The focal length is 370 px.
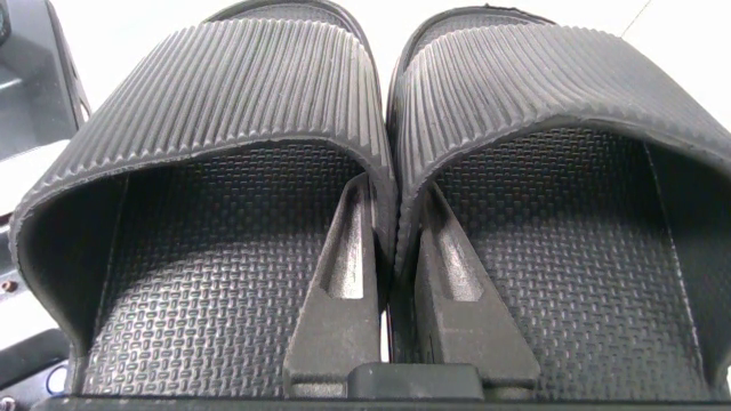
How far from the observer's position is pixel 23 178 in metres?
0.304

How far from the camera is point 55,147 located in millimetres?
312

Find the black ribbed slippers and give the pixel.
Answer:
(229, 148)

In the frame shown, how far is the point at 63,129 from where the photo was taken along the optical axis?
318 mm
